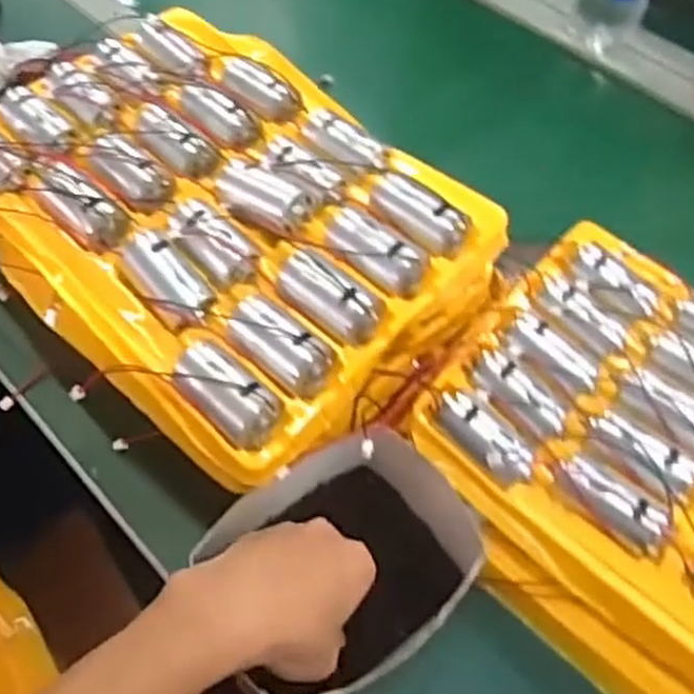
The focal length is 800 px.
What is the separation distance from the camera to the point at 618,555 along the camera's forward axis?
1.679ft

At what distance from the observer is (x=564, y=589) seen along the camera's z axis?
0.520 m

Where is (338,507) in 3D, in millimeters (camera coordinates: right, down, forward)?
(-8, 98, 538)

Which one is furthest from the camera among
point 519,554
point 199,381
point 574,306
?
point 574,306

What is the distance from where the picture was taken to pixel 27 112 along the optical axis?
522 mm

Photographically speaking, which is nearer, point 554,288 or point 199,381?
point 199,381

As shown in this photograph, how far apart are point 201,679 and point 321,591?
0.223ft

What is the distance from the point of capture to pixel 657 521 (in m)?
0.501

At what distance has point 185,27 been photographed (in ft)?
1.954

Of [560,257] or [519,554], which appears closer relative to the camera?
[519,554]

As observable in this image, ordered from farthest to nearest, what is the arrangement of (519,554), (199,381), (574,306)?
(574,306)
(519,554)
(199,381)

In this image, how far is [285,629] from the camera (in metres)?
0.390

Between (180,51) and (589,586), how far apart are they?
452mm

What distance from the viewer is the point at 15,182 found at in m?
0.505

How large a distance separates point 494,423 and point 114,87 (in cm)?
34.7

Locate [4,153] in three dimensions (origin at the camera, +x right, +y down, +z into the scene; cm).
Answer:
(-23.1, -13.1, 50.4)

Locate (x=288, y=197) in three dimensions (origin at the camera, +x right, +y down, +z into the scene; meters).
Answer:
(-0.037, -0.095, 0.495)

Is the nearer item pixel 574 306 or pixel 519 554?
pixel 519 554

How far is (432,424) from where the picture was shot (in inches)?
20.83

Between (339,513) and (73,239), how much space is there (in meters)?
0.247

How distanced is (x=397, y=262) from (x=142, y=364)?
16.2 cm

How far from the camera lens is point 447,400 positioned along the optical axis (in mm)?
520

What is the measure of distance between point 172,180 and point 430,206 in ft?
0.557
